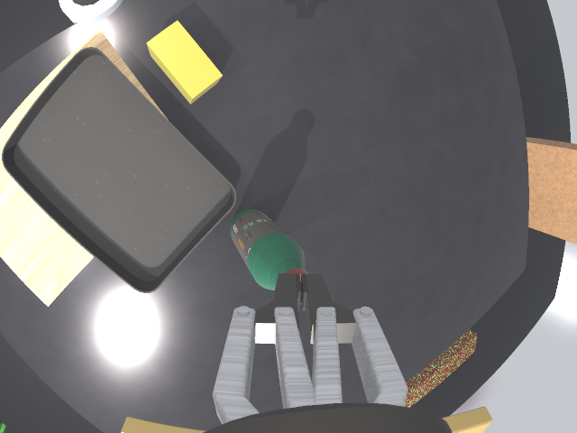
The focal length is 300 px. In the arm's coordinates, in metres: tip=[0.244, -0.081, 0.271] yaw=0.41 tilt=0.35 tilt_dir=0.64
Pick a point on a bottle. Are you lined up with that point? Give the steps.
Bottle: at (266, 248)
Where the gripper would land: (220, 188)
Error right in the image ~ 0.026 m
Error up in the image ~ -0.036 m
Image right, in the arm's axes = (cos(yaw), sin(yaw)) = (cos(0.41), sin(0.41)) = (0.917, 0.399)
Image up, in the arm's axes = (-sin(yaw), cos(yaw)) = (-0.399, 0.917)
Move = error right * image right + error up * image up = 0.026 * (0.917, 0.399) + (-0.036) * (-0.399, 0.917) = (0.038, -0.023) m
Target = tip + move = (0.244, -0.081) + (0.038, -0.023) = (0.282, -0.104) m
Distance to move = sqrt(0.038**2 + (-0.023)**2) = 0.044 m
Lined up (within 0.02 m)? 0.044 >= 0.02, so no
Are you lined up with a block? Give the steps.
Block: at (184, 61)
Where the gripper would land: (220, 188)
Error right in the image ~ -0.049 m
Error up in the image ~ 0.149 m
Image right, in the arm's axes = (cos(yaw), sin(yaw)) = (cos(0.41), sin(0.41)) = (0.917, 0.399)
Image up, in the arm's axes = (-sin(yaw), cos(yaw)) = (-0.399, 0.917)
Move = error right * image right + error up * image up = -0.049 * (0.917, 0.399) + 0.149 * (-0.399, 0.917) = (-0.104, 0.117) m
Target = tip + move = (0.244, -0.081) + (-0.104, 0.117) = (0.140, 0.036) m
Distance to move = sqrt((-0.104)**2 + 0.117**2) = 0.157 m
Lined up (within 0.02 m)? 0.157 >= 0.02, so no
